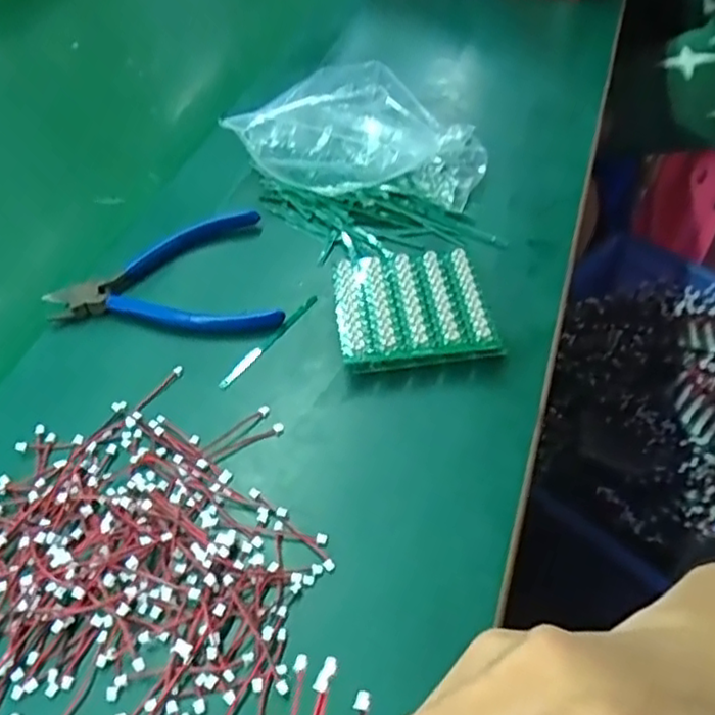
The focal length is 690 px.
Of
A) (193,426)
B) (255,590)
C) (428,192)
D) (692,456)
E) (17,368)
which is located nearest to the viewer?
(255,590)

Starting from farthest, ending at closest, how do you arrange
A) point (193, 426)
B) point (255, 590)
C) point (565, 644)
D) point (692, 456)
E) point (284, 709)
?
point (692, 456), point (193, 426), point (255, 590), point (284, 709), point (565, 644)

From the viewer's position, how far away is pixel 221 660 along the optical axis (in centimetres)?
29.3

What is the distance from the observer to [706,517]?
2.698 feet

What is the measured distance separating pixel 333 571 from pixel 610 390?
2.024ft

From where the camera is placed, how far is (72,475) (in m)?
0.350

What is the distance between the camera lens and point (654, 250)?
102.5 cm

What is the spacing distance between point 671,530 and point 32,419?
0.695m

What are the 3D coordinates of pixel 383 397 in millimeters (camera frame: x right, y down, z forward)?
(15, 23, 389)

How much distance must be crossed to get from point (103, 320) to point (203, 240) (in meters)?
0.091

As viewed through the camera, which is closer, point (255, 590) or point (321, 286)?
point (255, 590)

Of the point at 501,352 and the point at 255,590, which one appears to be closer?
the point at 255,590

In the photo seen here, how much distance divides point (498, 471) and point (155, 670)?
18.4 centimetres

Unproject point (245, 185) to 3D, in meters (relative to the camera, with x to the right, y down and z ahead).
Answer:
(-0.086, -0.132, 0.530)

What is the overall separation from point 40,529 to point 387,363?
19.6 cm

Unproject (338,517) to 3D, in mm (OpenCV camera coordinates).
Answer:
(-9, 79, 342)

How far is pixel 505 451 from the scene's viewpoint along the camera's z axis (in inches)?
14.18

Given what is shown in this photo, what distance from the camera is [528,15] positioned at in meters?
0.807

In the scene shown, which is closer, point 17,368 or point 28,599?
point 28,599

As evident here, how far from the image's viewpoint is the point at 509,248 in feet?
1.517

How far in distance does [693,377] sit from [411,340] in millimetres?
591

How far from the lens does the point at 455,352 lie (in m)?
0.389

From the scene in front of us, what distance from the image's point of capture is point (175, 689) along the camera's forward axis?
0.941 feet
